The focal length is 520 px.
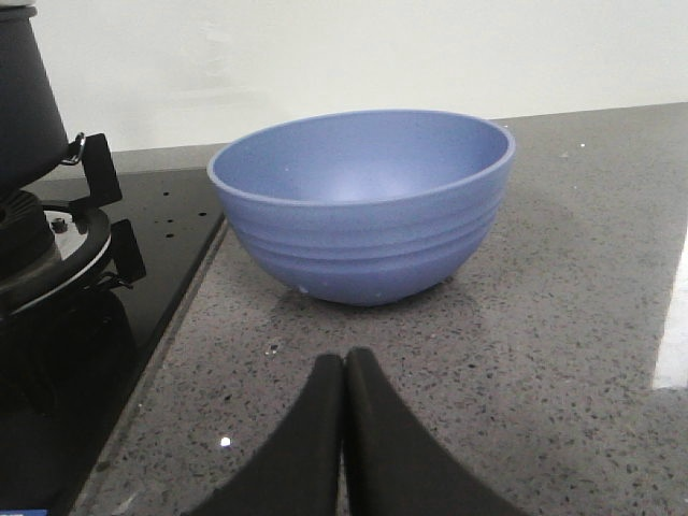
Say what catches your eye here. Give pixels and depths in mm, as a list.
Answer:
- lighter blue bowl (359, 204): 195 mm
- pot (22, 97): 272 mm

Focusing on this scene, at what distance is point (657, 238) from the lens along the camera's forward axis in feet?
0.996

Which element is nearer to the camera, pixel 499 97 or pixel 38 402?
pixel 38 402

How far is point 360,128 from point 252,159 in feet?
0.245

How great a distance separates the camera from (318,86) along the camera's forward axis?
0.559 m

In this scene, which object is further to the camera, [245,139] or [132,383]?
[245,139]

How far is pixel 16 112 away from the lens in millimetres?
269

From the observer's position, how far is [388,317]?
256 mm

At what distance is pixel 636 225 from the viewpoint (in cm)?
32.0

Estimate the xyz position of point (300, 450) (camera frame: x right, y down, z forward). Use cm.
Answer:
(-0.7, 2.9, 7.5)

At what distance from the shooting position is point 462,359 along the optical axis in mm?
224

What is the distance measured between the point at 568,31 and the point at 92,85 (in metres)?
0.494

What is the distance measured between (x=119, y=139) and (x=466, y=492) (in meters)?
0.595

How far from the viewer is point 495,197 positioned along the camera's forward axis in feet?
0.739

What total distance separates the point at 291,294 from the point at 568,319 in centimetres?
13.8

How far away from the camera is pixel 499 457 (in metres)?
0.179

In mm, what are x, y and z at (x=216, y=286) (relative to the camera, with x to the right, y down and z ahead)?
(-74, 22, 297)

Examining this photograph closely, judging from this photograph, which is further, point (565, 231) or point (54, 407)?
point (565, 231)
